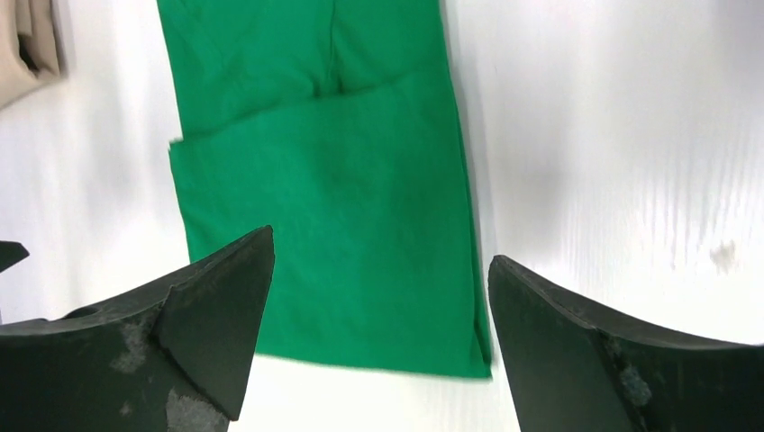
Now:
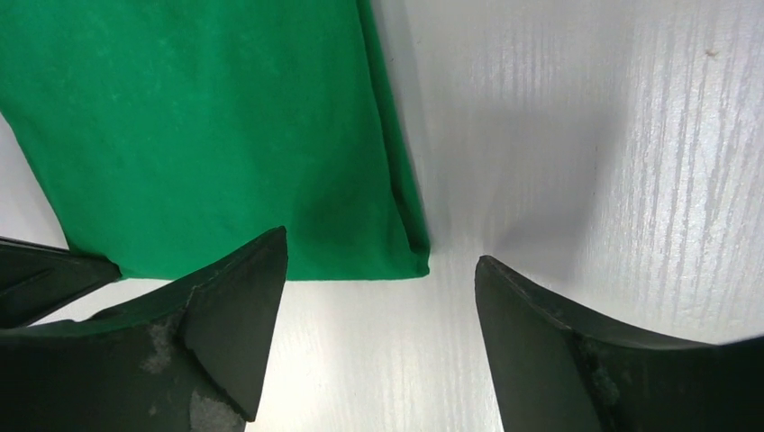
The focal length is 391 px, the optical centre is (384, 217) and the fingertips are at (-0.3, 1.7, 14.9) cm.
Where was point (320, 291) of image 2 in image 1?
[415, 386]
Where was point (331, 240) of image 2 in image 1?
[433, 350]
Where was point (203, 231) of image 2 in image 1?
[330, 331]
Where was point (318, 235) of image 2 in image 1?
[420, 342]
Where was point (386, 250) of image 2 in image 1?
[467, 358]
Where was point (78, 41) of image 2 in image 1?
[265, 191]
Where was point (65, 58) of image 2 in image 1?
[249, 198]
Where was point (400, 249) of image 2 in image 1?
[477, 359]
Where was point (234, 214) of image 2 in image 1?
[357, 322]
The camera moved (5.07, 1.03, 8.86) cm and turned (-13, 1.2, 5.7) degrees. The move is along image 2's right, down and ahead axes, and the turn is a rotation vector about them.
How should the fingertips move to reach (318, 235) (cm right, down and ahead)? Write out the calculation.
Same point in image 1: (420, 342)
Lens distortion: small
Corrected for the turn = (420, 342) rotated by (13, -1.2, -5.7) degrees = (418, 246)
Parallax in x = 418 - 318 = 100 px
Pixels from centre = 418 - 384 = 34 px
Depth = (focal length × move right - pixels from centre × move ahead) / parallax = (391 × 5.07 - 34 × 8.86) / 100 = (1982.37 - 301.24) / 100 = 1681.13 / 100 = 16.8 cm
Right of the camera = (x - centre x) × depth / focal length = (318 - 384) × 16.8 / 391 = -2.8 cm
Down from the camera = (y - centre y) × depth / focal length = (235 - 217) × 16.8 / 391 = 0.8 cm
From the fingertips = (right, down, depth) - fingertips = (-2.8, 0.8, 16.8) - (-0.3, 1.7, 14.9) = (-2.5, -0.9, 1.9) cm
If I closed now, would that point be between the fingertips? no
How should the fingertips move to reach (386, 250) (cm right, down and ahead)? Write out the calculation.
Same point in image 1: (467, 358)
Lens distortion: small
Corrected for the turn = (467, 358) rotated by (13, -1.2, -5.7) degrees = (463, 256)
Parallax in x = 463 - 386 = 77 px
Pixels from centre = 463 - 384 = 79 px
Depth = (focal length × move right - pixels from centre × move ahead) / parallax = (391 × 5.07 - 79 × 8.86) / 77 = (1982.37 - 699.94) / 77 = 1282.43 / 77 = 16.7 cm
Right of the camera = (x - centre x) × depth / focal length = (386 - 384) × 16.7 / 391 = 0.1 cm
Down from the camera = (y - centre y) × depth / focal length = (250 - 217) × 16.7 / 391 = 1.4 cm
From the fingertips = (right, down, depth) - fingertips = (0.1, 1.4, 16.7) - (-0.3, 1.7, 14.9) = (0.4, -0.3, 1.8) cm
If I closed now, would that point be between the fingertips? maybe
